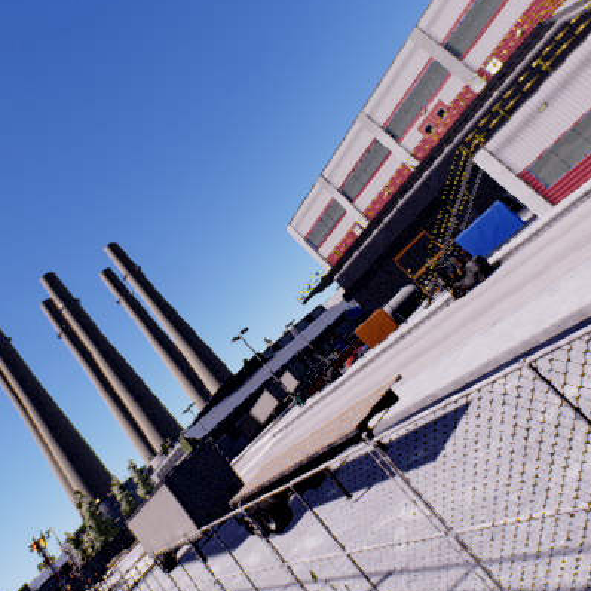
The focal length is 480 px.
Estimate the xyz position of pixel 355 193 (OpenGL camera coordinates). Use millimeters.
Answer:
(5637, 9833, -44424)

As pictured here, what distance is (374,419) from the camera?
17461mm

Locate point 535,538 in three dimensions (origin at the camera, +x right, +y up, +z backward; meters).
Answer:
(2.72, -2.71, -6.11)

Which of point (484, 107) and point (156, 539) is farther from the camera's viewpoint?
point (484, 107)

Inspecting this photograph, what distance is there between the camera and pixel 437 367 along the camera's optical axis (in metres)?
16.4

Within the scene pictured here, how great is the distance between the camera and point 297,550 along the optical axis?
14.1 m

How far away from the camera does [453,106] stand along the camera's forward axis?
3461 centimetres

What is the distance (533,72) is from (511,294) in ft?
67.7

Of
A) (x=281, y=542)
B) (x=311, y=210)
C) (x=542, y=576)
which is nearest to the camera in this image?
(x=542, y=576)

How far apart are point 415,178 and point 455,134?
5.11m

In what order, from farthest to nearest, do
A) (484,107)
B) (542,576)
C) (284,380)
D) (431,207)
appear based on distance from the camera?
(284,380)
(431,207)
(484,107)
(542,576)

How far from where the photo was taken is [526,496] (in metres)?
7.42

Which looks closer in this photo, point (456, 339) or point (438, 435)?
point (438, 435)

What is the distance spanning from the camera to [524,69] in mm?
30643

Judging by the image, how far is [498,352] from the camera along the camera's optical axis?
1236 centimetres

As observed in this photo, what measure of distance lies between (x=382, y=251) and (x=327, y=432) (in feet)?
109

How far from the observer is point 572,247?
16.6 metres

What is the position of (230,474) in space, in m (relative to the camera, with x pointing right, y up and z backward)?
(-2.96, -7.79, -22.43)

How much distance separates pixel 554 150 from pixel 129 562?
226ft

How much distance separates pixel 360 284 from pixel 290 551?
35.1 meters

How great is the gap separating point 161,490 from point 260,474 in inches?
242

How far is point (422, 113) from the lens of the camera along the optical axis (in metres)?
36.2

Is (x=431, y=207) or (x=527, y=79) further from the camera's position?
(x=431, y=207)
